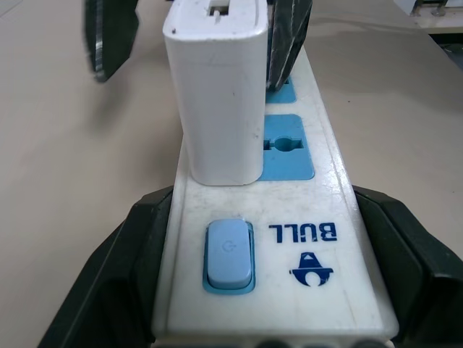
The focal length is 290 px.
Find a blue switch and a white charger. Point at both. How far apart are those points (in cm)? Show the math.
Blue switch: at (228, 242), depth ≈ 7.3 cm
White charger: at (215, 38), depth ≈ 5.9 cm
Difference across the image ≈ 4.6 cm
Depth difference = 7.3 - 5.9 = 1.4 cm
Straight-line distance = √(difference across the image² + depth difference²) = √(4.6² + 1.4²) = 4.8 cm
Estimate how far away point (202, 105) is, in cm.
6.8
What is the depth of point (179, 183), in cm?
8.9
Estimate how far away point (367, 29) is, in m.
0.237
